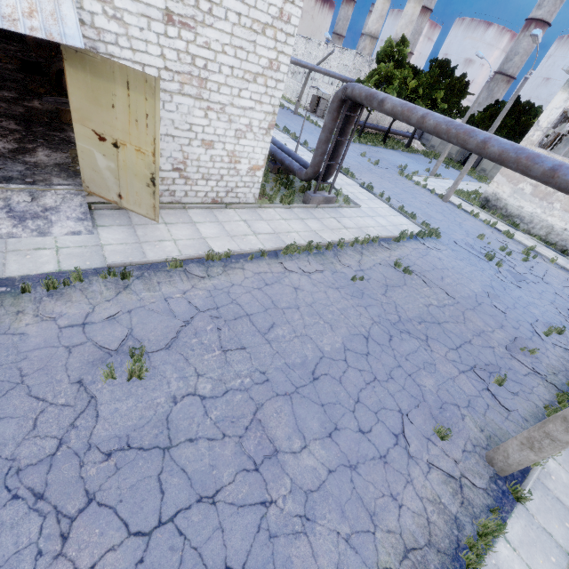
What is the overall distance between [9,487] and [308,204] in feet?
44.1

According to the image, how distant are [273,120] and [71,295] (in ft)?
29.7

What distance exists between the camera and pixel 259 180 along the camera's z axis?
12375 millimetres

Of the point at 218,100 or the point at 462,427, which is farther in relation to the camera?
the point at 218,100

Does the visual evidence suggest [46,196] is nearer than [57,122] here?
Yes

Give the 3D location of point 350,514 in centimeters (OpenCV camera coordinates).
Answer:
(112, 389, 482)

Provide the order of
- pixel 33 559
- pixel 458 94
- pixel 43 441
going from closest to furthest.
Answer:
pixel 33 559
pixel 43 441
pixel 458 94

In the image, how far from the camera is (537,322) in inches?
464

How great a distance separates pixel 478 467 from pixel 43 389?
28.6ft

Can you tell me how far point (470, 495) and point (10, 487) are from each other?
7786 mm

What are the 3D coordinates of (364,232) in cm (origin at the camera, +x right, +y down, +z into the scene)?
(391, -255, 1397)

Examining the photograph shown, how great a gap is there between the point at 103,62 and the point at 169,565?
9.94 meters

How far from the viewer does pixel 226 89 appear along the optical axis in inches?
370

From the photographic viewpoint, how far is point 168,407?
529 cm

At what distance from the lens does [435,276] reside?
1253cm

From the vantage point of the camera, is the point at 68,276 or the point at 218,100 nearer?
the point at 68,276

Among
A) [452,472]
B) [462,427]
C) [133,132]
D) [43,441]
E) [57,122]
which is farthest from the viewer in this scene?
[57,122]

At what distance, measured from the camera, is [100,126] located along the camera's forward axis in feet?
25.4

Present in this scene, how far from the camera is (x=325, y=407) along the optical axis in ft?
20.3

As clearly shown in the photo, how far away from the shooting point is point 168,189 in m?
10.6

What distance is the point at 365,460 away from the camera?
5.57 metres

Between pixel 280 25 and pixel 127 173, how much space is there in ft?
22.0

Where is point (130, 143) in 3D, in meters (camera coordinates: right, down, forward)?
(-4.20, -3.84, 7.75)
